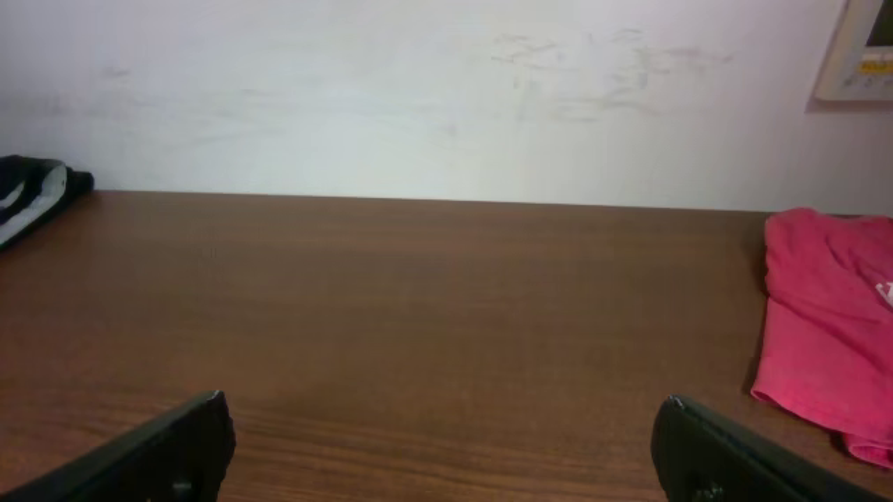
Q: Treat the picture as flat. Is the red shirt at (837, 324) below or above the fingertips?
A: above
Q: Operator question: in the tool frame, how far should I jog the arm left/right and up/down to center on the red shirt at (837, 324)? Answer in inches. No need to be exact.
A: right by 13 in / down by 6 in
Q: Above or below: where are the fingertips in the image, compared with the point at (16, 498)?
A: above
